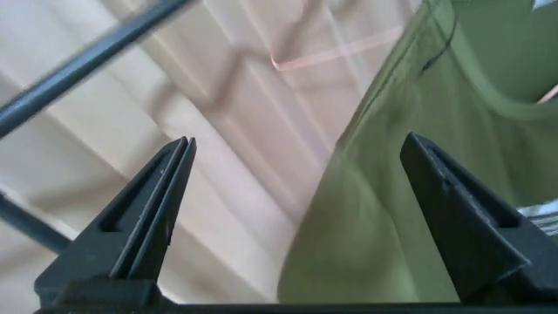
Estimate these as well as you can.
Estimate depth: point (244,153).
~0.549 m.
Guess how far point (268,254) is from the lens.
~0.648 m.
Can you tell how far point (89,19) is from the camera?
~0.361 m.
Give me the depth of point (30,110).
~0.292 m.
How far does the camera sit from point (27,77)?
~0.366 m.
Is the separation between point (158,124) and the camera under 0.2 m?
No.
Length of the straight line joining point (244,153) and point (268,29)?
~0.232 m.
